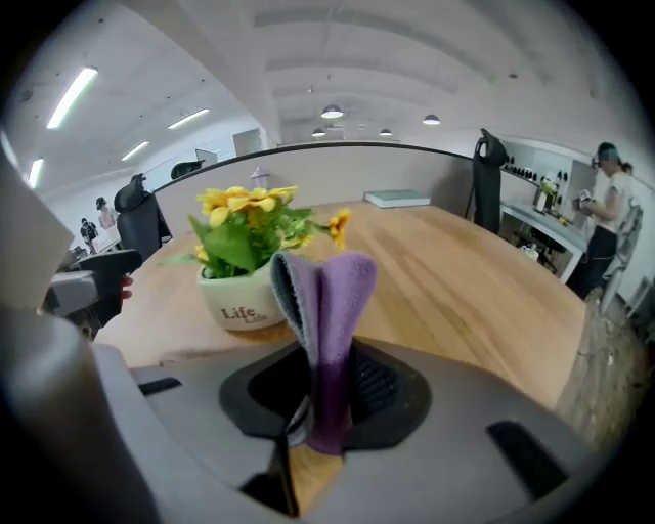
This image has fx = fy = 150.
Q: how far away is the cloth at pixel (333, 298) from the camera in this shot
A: Approx. 0.090 metres
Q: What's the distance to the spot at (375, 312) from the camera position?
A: Approx. 0.184 metres
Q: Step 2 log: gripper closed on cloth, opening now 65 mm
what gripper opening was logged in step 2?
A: 65 mm
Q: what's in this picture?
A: A gripper holds a purple and grey cloth over a wooden desk with a pot of yellow flowers and a book-like item, in a big white office with people in the background.
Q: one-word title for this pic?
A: Workspace
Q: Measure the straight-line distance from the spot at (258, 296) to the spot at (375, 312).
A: Approx. 0.140 metres
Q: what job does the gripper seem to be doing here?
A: It seems to be handling a cloth at the desk, maybe to wipe it or move the cloth.
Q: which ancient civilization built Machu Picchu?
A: The Inca built Machu Picchu in the 15th century.
